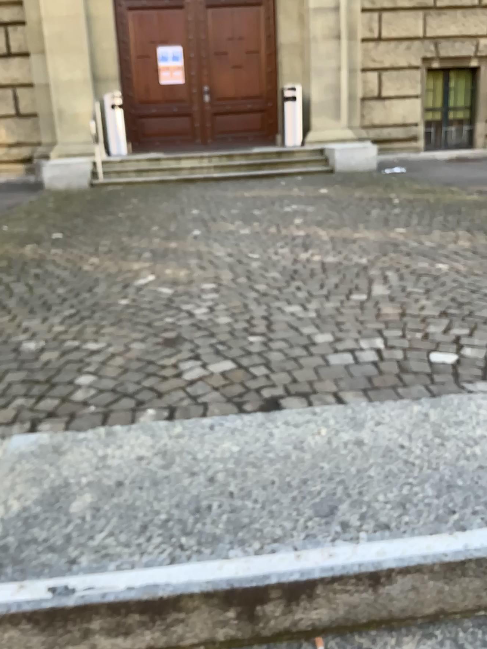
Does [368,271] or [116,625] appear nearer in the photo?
[116,625]

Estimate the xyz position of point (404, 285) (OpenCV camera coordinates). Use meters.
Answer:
(0.84, -0.21, 3.12)

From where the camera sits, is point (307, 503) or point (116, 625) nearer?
point (116, 625)

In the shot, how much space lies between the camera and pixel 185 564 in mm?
1225

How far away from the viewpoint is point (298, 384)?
204 cm

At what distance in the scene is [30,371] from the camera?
2275 mm

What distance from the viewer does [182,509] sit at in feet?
4.58

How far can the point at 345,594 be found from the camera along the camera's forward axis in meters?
1.22

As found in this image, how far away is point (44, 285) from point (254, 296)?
1341 mm

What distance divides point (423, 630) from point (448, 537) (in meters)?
0.19

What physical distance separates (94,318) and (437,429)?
175 cm

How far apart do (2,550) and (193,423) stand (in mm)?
660

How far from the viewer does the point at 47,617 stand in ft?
3.82

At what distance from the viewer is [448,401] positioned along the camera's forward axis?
6.06 feet

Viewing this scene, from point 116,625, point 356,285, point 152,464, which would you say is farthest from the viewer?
point 356,285

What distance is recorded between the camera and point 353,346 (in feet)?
7.69

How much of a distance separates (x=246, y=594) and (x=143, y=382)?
3.39 feet

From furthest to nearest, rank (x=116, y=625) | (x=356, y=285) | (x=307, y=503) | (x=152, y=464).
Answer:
(x=356, y=285)
(x=152, y=464)
(x=307, y=503)
(x=116, y=625)

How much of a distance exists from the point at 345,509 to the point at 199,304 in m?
1.75

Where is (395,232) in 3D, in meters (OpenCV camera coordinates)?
(1.13, -0.68, 4.44)

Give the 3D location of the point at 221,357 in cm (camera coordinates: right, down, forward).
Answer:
(-8, 12, 229)

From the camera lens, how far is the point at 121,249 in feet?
14.3

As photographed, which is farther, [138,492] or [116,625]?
[138,492]
